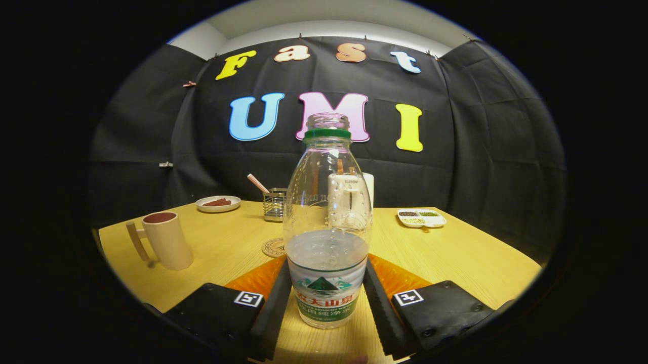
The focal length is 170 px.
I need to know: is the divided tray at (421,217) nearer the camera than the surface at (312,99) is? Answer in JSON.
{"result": true}
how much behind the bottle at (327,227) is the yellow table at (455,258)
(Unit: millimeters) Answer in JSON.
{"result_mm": 140}
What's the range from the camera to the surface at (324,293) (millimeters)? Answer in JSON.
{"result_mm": 96}
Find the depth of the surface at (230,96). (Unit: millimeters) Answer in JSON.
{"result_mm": 709}
